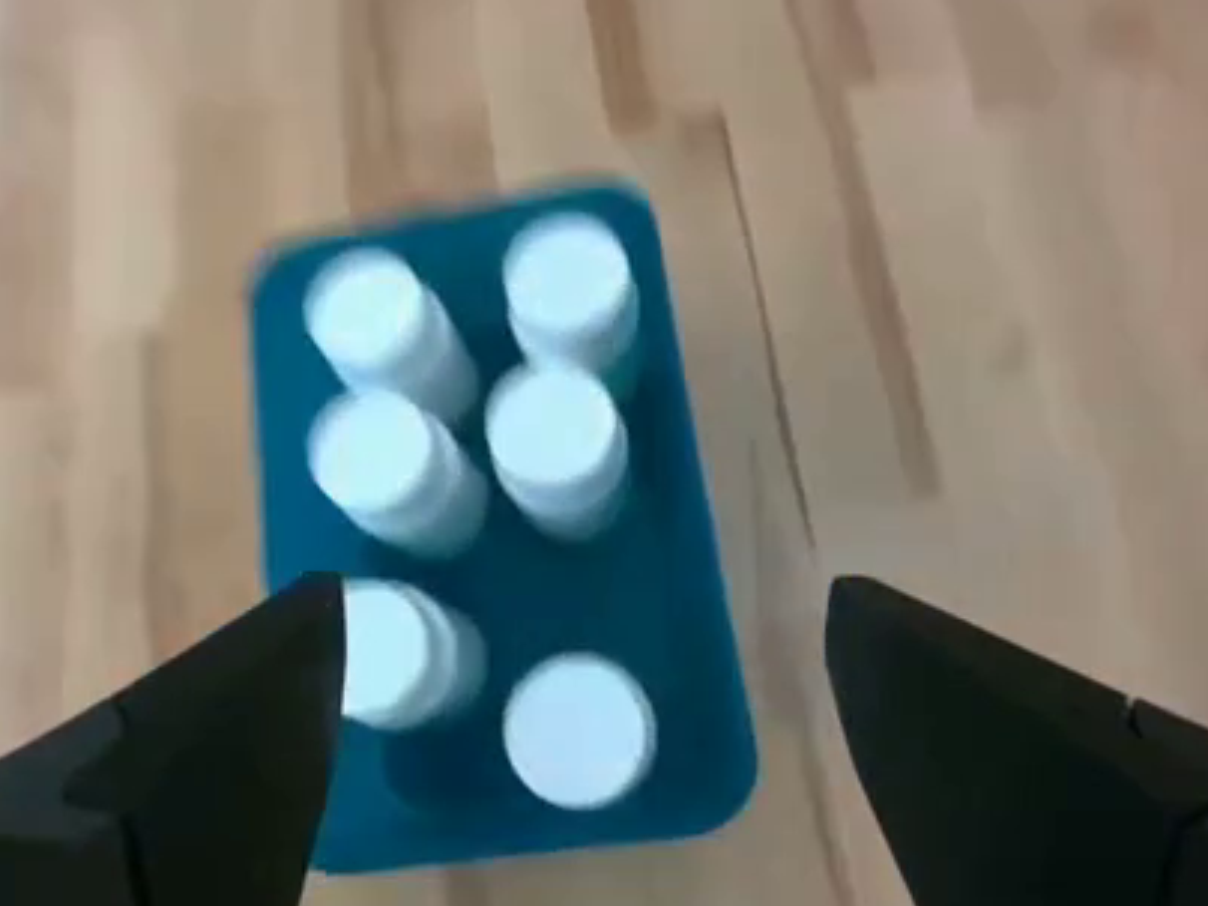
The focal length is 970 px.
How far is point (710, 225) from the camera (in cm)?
35.1
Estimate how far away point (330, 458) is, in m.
0.27
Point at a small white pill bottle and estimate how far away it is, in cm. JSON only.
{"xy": [557, 429], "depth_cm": 26.4}
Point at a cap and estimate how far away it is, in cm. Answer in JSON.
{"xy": [575, 725], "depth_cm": 24.1}
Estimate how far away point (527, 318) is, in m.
0.28
